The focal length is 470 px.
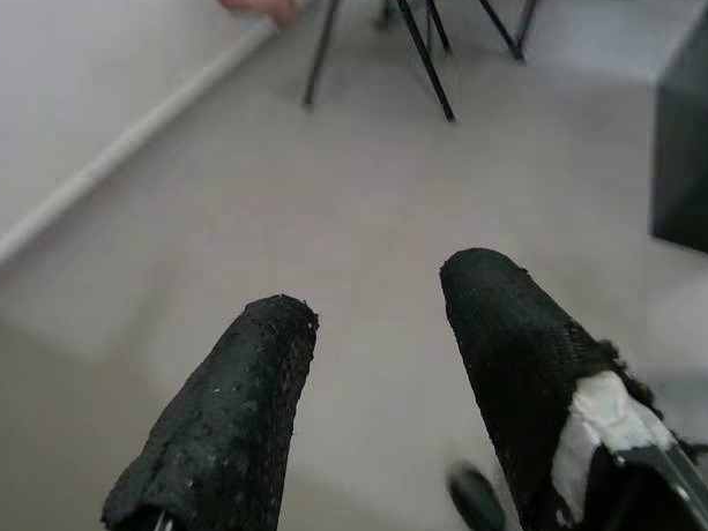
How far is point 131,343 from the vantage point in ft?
2.88

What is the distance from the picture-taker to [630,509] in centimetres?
9.5

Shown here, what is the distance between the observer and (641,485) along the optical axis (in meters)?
0.09

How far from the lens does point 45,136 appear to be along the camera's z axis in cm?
88.6

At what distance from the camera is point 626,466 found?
9.1cm

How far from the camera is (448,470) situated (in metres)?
0.81

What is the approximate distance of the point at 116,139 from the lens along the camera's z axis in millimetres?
1014

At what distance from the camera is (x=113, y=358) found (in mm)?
865

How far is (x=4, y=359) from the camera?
0.86 meters
